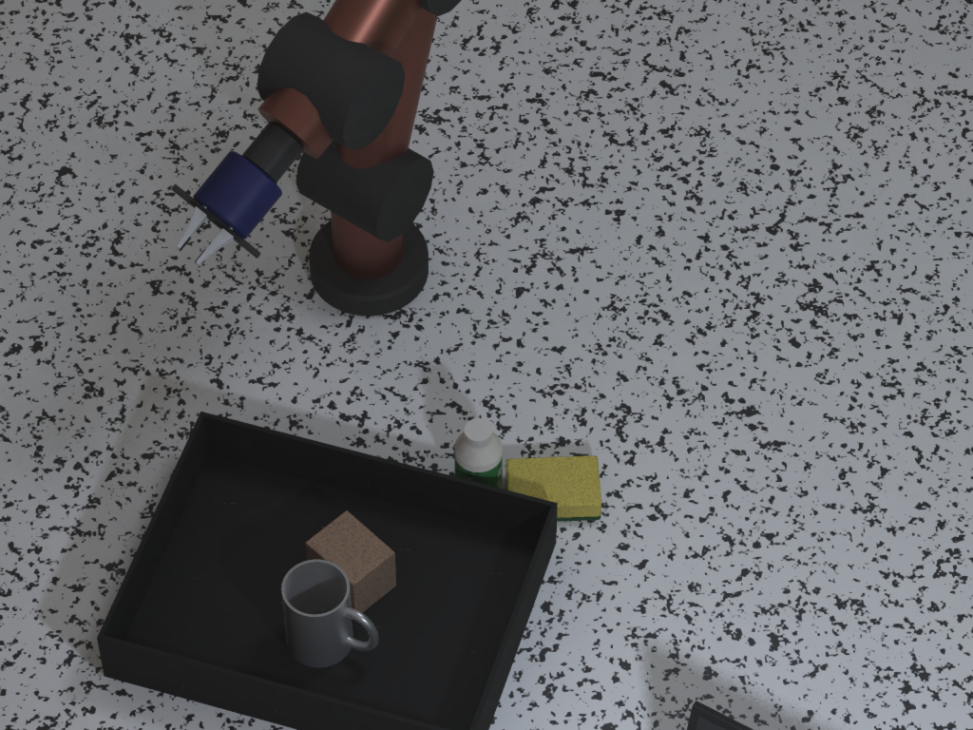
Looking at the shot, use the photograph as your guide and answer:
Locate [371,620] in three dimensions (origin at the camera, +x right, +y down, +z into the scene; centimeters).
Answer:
(-12.1, 26.8, 320.4)

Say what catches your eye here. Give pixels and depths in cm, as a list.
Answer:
- mug (321, 614): 309.3 cm
- sponge (560, 484): 327.4 cm

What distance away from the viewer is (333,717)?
10.115 ft

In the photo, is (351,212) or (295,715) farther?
(351,212)

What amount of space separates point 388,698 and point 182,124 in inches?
32.85

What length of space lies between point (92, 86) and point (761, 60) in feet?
2.647

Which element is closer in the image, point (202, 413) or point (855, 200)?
point (202, 413)

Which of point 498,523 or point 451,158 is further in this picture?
point 451,158

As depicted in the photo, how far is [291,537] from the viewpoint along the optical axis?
326.7 centimetres

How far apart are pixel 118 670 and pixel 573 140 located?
2.913ft

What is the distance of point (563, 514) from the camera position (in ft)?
10.736

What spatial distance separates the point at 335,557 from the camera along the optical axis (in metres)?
3.174

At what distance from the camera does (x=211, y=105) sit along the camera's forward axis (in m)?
3.646

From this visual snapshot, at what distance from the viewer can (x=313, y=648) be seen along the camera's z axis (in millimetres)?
3140

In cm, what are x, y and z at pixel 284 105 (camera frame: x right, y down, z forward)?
(-20.4, -26.2, 308.9)

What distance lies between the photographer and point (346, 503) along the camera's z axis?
10.807ft

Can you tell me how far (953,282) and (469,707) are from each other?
2.582 ft

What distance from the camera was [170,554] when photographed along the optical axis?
10.675 ft
